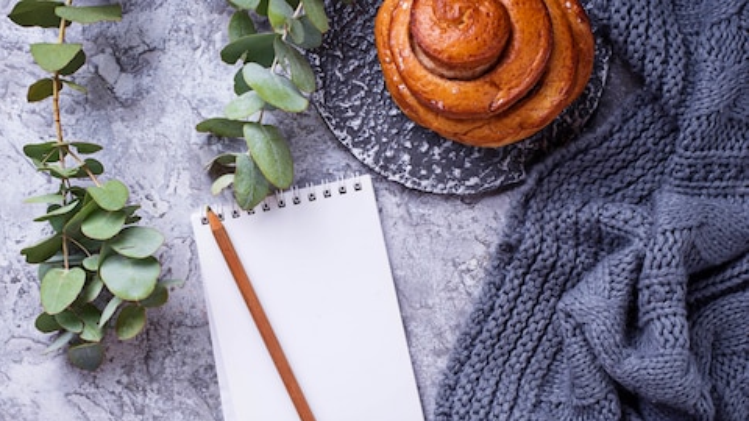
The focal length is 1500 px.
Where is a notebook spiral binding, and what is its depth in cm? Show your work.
Pixel: (291, 198)
Endpoints: (200, 220), (361, 181)
Apparent size = sqrt((361 - 200)^2 + (220 - 181)^2) = 166 px
Real size ≈ 9.5 cm
Distance = focal length * real size / apparent size = 1500 * 9.5 / 166 = 85.8 cm
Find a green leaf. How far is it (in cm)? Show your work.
Pixel: (270, 153)
Endpoints: (253, 125), (289, 184)
Apparent size = sqrt((289 - 253)^2 + (184 - 125)^2) = 69 px
Real size ≈ 3.8 cm
Distance = focal length * real size / apparent size = 1500 * 3.8 / 69 = 82.6 cm
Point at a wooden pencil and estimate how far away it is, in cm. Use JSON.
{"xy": [272, 342], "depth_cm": 85.5}
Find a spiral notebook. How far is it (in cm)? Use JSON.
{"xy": [311, 328], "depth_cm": 86.6}
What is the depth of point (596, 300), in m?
0.832
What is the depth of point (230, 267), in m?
0.857
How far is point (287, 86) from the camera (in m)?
0.817
